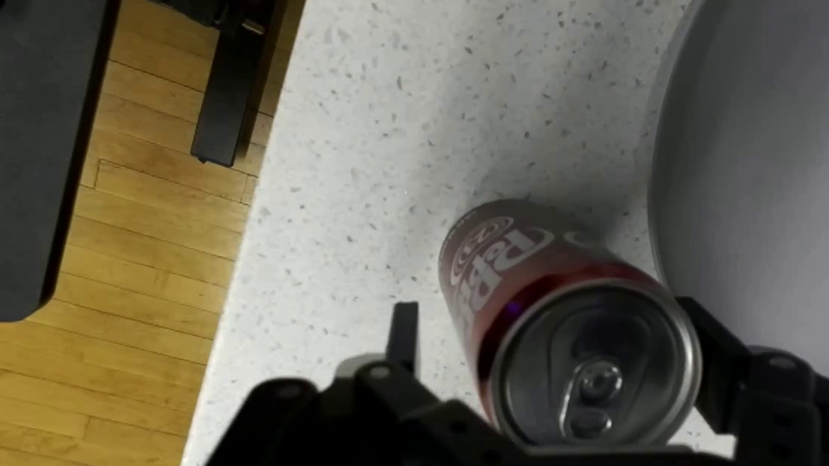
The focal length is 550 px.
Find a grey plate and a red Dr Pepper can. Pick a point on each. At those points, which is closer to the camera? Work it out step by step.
Grey plate: pixel (786, 156), depth ≈ 23.2 cm
Red Dr Pepper can: pixel (577, 335), depth ≈ 13.3 cm
Compare the depths: 13.3 < 23.2
Closer to the camera: red Dr Pepper can
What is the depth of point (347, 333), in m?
0.235
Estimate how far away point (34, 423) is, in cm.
113.9
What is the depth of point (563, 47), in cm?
21.2
